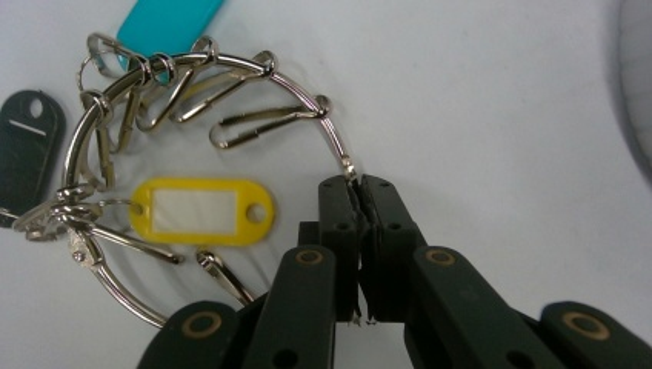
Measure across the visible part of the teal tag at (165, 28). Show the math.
Physical size ~ 2.7 cm
Opposite edges: (120, 28), (205, 28)
Size in the image = 205 - 120 = 85 px
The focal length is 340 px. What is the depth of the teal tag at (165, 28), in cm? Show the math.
Distance from the camera = focal length * physical size / size in the image = 340 * 2.7 / 85 = 10.8 cm
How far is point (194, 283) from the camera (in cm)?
11.7
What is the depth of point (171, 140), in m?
0.112
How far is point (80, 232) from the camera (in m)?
0.103
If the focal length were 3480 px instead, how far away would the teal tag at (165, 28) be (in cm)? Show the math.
Distance from the camera = focal length * physical size / size in the image = 3480 * 2.7 / 85 = 110.5 cm
